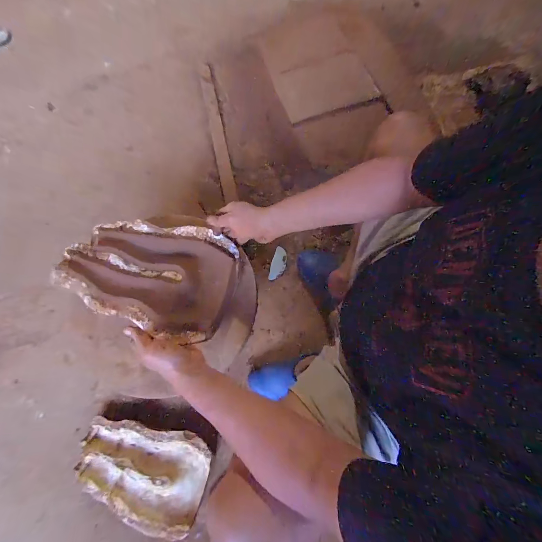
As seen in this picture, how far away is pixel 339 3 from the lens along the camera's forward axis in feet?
3.39

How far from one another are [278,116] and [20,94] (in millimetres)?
1045

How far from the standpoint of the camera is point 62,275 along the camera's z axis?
52.3 cm

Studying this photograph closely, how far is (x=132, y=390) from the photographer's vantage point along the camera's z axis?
1.719ft

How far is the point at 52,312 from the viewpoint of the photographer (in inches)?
33.04

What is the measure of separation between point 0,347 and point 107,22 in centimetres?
169.5

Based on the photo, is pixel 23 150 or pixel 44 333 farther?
pixel 23 150

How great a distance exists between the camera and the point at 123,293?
524 millimetres

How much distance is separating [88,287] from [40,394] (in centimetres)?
52.9

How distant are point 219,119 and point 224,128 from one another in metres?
0.04

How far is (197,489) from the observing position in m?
0.70

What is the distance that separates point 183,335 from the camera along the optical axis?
0.48 meters

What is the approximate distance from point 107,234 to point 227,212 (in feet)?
0.91

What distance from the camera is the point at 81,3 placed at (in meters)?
1.38

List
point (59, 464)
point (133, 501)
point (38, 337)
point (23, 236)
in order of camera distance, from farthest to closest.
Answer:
point (23, 236)
point (38, 337)
point (59, 464)
point (133, 501)

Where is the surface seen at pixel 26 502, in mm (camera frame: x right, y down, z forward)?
(-653, 620, 717)

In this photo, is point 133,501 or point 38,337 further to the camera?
point 38,337

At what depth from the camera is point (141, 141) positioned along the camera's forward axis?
1076 millimetres

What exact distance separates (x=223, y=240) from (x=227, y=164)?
0.61 meters

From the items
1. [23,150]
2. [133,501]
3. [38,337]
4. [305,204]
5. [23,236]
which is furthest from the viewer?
[23,150]

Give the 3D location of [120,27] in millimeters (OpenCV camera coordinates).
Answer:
(-821, -1329, 1464)

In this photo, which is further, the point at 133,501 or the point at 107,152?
the point at 107,152

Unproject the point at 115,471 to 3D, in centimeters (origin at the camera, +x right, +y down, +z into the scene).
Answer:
(-40.3, 51.8, 69.3)
